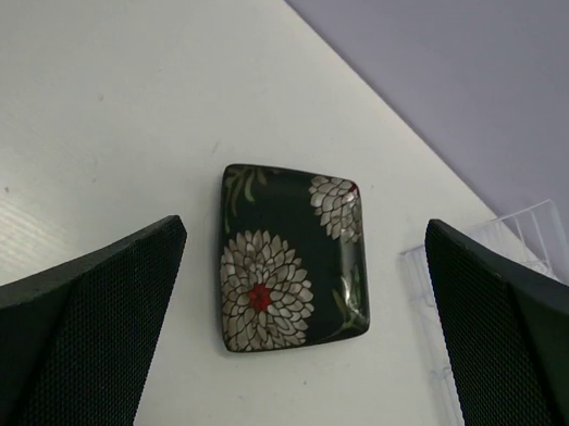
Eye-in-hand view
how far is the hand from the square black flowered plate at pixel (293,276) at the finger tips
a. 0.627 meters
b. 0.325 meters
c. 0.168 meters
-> b
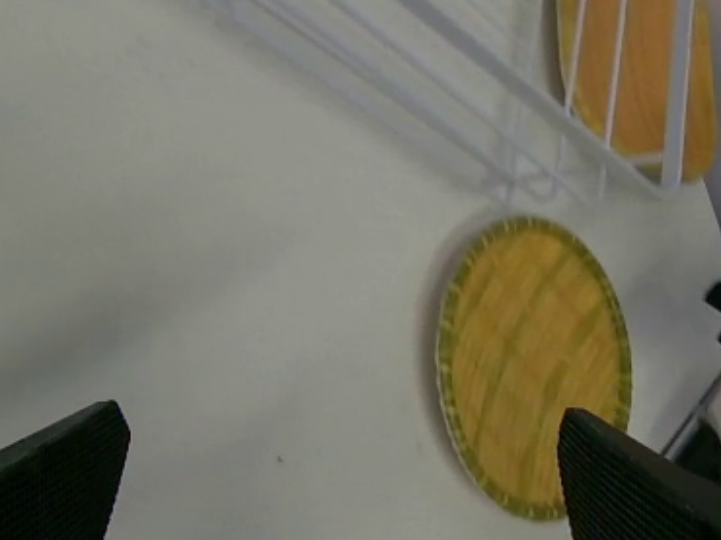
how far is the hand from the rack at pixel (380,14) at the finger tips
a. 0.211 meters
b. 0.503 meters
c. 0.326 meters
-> c
